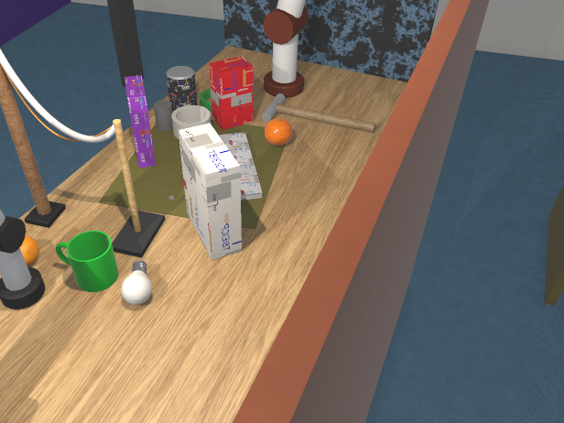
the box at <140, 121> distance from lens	113.5 cm
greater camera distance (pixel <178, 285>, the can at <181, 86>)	the can at <181, 86>
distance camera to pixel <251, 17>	163.9 cm
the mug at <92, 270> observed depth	90.3 cm
